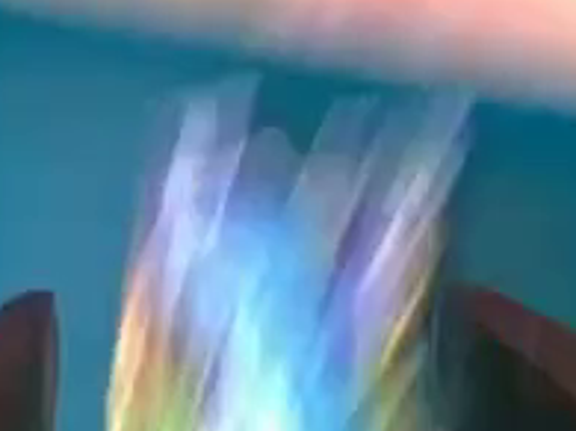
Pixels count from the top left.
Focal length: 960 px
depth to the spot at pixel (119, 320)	10.3 inches
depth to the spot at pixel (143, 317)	10.0 inches
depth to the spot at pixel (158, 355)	9.6 inches
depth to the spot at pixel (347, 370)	9.0 inches
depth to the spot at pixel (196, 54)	10.3 inches
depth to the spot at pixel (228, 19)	10.2 inches
